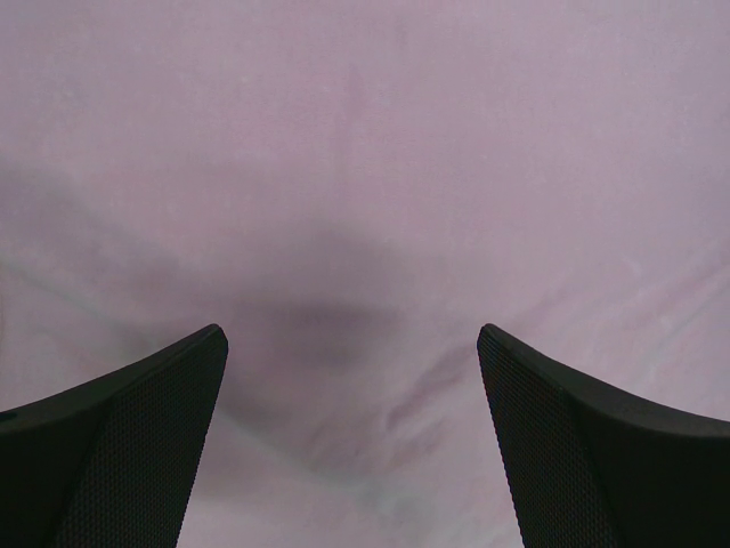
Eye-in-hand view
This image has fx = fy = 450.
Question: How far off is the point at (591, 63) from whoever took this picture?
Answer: 20.8 cm

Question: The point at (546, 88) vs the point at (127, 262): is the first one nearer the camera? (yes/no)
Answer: No

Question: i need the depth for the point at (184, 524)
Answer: 17.8 cm

